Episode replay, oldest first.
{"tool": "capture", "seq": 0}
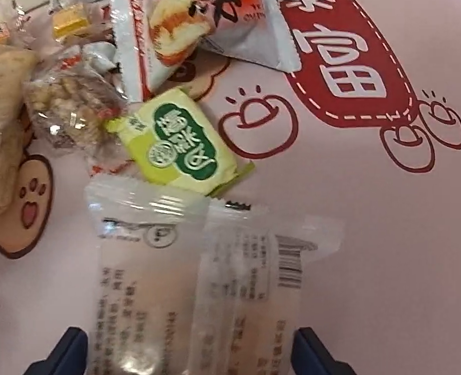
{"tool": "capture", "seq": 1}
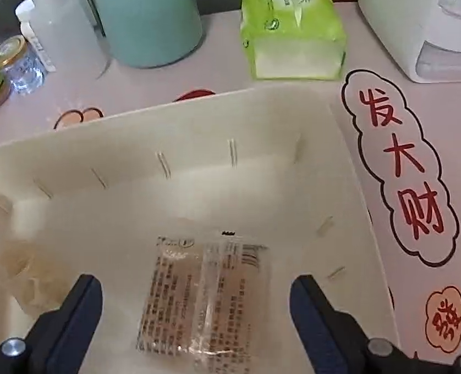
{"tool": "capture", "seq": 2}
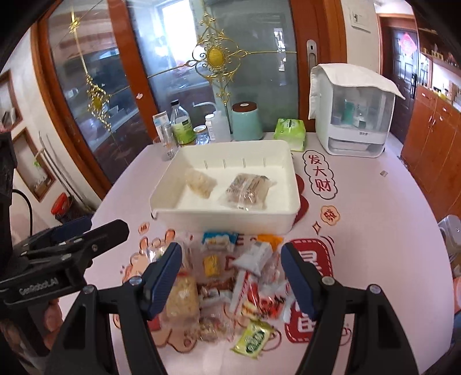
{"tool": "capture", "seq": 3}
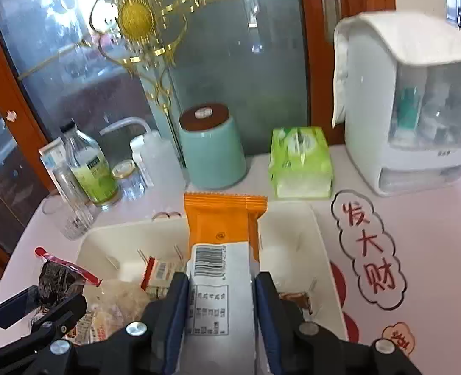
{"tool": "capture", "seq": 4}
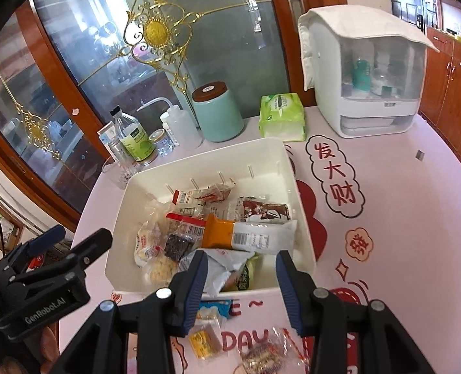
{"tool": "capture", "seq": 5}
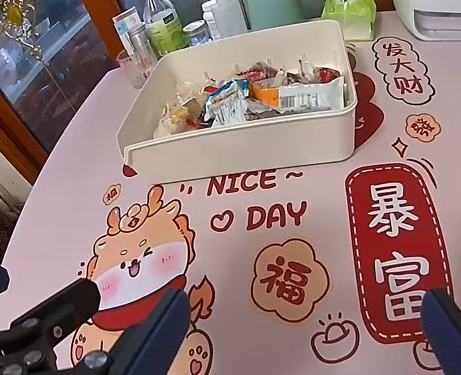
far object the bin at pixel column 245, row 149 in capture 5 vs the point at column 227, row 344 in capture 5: The bin at pixel column 245, row 149 in capture 5.
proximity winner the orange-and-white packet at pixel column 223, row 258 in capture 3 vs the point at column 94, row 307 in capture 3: The orange-and-white packet at pixel column 223, row 258 in capture 3.
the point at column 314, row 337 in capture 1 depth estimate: 9.3 cm.
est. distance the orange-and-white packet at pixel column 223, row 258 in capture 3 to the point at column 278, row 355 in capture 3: 6.1 cm.
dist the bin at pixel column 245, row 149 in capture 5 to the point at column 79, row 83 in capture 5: 169.2 cm.
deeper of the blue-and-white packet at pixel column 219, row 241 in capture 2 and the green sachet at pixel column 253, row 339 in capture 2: The blue-and-white packet.
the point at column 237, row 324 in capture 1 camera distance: 19.9 cm.
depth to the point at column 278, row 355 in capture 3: 6.6 cm.
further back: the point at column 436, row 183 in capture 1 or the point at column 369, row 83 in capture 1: The point at column 369, row 83 in capture 1.
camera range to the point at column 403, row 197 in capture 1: 27.8 cm.
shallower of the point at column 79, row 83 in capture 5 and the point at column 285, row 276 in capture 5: The point at column 285, row 276 in capture 5.
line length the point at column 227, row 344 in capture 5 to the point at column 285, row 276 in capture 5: 9.2 cm.
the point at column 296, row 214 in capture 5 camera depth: 36.0 cm.
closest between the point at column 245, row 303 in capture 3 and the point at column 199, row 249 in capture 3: The point at column 245, row 303 in capture 3.
